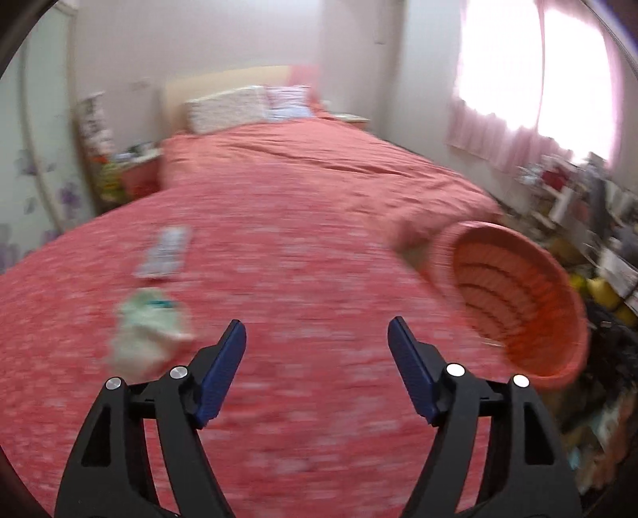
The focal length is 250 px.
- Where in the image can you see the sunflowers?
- This photo doesn't show any sunflowers.
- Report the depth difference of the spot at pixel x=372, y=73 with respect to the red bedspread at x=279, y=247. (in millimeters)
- The range offset of the spot at pixel x=372, y=73 beyond the red bedspread at x=279, y=247 is 2003 mm.
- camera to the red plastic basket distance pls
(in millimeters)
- The camera is separated from the red plastic basket by 335 mm.
